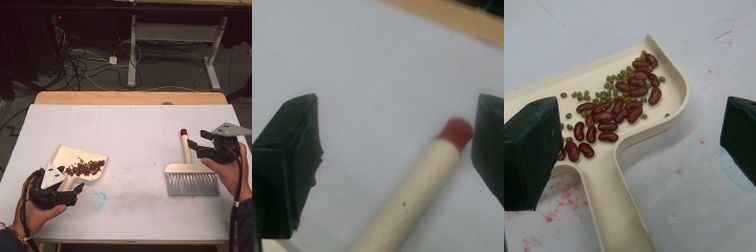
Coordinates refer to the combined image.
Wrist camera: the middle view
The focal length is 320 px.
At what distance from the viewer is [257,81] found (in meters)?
0.28

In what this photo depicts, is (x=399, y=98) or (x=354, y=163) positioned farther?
(x=399, y=98)

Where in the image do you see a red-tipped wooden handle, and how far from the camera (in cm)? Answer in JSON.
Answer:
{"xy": [405, 209], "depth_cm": 19.4}

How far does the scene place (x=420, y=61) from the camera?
1.023 ft

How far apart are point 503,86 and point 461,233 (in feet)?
0.51

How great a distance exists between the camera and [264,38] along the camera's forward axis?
317mm

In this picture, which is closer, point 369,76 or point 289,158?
point 289,158

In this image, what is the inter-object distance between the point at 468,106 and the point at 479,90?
2.7cm

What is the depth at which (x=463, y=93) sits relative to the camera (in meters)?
0.29

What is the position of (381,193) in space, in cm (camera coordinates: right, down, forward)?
(0.2, 4.5, 21.7)

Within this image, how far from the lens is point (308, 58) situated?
30.2 cm

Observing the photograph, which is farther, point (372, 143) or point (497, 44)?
point (497, 44)

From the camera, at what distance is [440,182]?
8.21 inches

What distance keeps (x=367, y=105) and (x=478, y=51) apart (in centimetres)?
14.3

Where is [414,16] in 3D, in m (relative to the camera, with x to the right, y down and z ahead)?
(0.043, -0.129, 0.368)

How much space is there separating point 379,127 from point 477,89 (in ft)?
0.34

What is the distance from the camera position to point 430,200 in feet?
0.67

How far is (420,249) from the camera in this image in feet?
0.64
